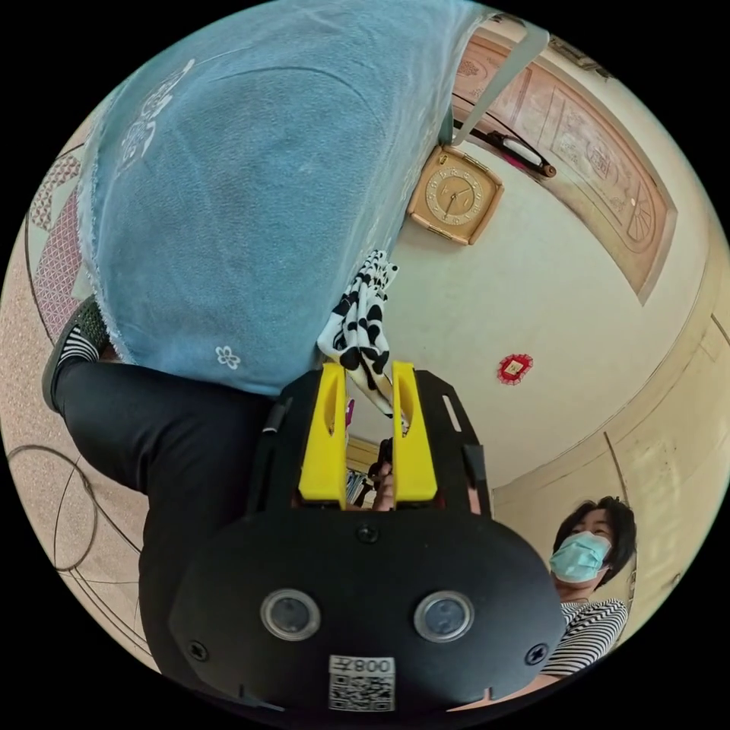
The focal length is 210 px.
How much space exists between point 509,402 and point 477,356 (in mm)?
676

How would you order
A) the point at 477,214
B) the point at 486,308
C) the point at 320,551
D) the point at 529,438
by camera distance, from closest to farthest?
the point at 320,551 → the point at 477,214 → the point at 486,308 → the point at 529,438

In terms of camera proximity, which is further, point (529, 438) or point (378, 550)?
point (529, 438)

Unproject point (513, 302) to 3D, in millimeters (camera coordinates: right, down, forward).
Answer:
(956, -455, 1162)

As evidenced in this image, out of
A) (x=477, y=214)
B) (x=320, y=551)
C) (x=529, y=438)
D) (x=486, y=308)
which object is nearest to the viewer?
(x=320, y=551)

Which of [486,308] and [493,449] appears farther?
[493,449]

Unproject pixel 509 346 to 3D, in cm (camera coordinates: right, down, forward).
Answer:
(105.3, -18.9, 136.9)

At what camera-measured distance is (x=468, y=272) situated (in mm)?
1119

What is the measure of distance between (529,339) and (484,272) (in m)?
0.638

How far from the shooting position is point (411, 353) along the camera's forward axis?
5.247 feet

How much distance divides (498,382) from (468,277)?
0.935 metres

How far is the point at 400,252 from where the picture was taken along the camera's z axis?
1.132 metres

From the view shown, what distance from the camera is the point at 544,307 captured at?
1.116 metres

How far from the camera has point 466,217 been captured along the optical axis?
885 mm

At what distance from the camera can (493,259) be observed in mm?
1031

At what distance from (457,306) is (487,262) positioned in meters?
0.342

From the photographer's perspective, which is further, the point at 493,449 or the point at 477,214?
the point at 493,449

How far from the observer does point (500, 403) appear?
174.5cm

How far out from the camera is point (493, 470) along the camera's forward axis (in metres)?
2.583

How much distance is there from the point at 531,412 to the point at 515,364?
70.9 centimetres

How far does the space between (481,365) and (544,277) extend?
0.805 metres

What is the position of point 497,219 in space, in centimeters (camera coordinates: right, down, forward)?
(72.6, -85.1, 87.6)

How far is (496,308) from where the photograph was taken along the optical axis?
4.005ft
